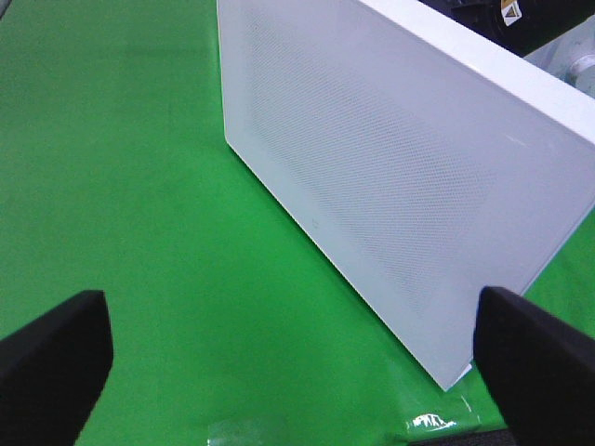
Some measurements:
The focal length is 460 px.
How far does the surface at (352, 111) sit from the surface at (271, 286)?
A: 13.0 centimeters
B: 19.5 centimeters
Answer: B
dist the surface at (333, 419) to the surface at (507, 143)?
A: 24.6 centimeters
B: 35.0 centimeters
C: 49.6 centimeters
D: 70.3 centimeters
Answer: A
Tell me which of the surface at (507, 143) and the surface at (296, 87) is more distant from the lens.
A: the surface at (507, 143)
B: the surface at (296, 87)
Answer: B
